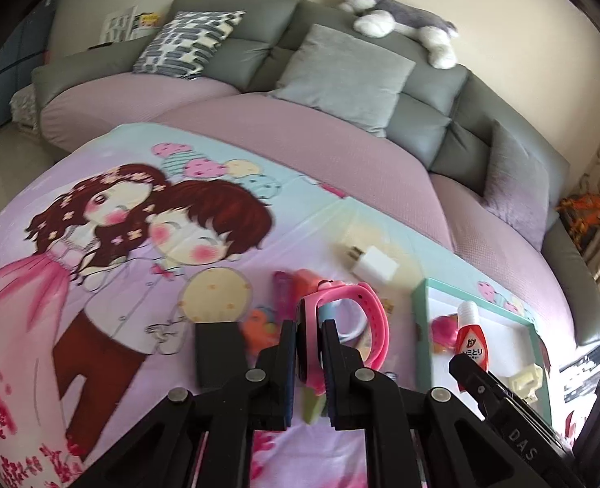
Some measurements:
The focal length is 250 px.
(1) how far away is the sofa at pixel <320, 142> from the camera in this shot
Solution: about 0.537 m
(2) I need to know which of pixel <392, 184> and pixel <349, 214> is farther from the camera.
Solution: pixel <392, 184>
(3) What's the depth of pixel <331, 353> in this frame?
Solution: about 0.085 m
